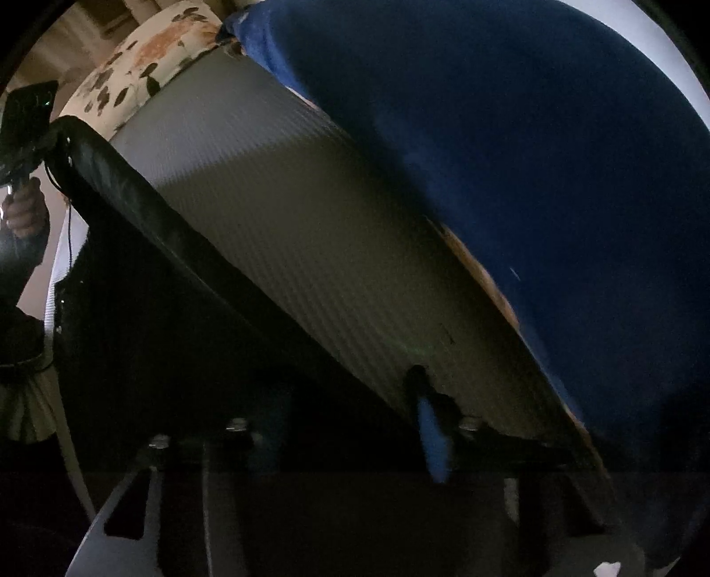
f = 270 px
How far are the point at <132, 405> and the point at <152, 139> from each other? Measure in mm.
roughly 365 mm
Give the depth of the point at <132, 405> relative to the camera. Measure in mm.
roughly 137 mm
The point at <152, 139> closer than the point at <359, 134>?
no
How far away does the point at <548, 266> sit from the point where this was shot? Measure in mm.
roughly 71 mm
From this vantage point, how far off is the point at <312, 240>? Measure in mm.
roughly 152 mm
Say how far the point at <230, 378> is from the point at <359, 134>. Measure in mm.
roughly 151 mm
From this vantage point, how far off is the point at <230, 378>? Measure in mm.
roughly 137 mm
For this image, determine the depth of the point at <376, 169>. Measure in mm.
roughly 150 mm
